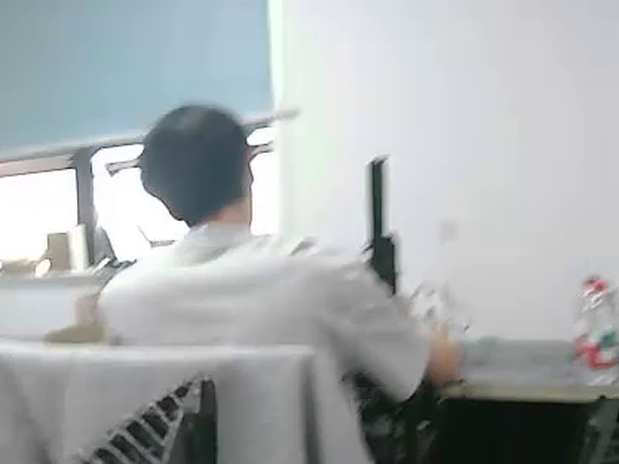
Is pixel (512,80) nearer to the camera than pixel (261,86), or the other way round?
pixel (512,80)
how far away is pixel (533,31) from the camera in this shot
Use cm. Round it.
174
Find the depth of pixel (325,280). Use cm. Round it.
81
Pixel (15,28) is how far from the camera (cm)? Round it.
250
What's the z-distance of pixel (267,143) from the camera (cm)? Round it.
208
